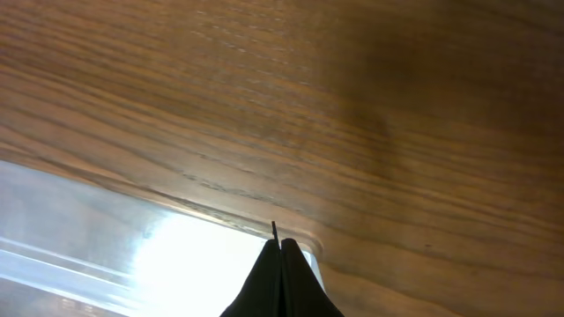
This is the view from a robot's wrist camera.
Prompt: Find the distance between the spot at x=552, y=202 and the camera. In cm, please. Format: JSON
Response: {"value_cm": 17.2}

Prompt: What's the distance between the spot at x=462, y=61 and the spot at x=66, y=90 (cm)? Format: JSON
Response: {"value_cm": 24.3}

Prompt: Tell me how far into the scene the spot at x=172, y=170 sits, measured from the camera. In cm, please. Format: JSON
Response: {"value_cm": 18.5}

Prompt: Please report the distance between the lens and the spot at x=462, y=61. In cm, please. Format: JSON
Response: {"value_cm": 16.4}

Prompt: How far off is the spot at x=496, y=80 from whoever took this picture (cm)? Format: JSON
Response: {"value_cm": 16.4}

